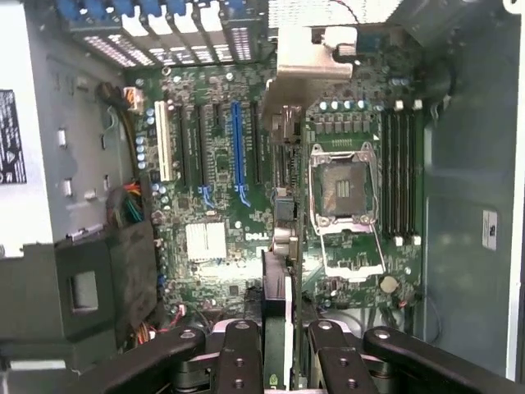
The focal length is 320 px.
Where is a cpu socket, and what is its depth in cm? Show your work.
Pixel: (341, 176)
Edge pixels: (342, 152), (344, 229)
Apparent size = sqrt((344 - 342)^2 + (229 - 152)^2) = 77 px
True size: about 8.6 cm
Depth = focal length * true size / apparent size = 320 * 8.6 / 77 = 35.7 cm
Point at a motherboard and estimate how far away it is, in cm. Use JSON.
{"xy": [207, 151], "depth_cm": 36.2}
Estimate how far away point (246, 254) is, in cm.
37.4
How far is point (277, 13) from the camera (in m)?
0.28
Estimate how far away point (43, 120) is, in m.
0.23
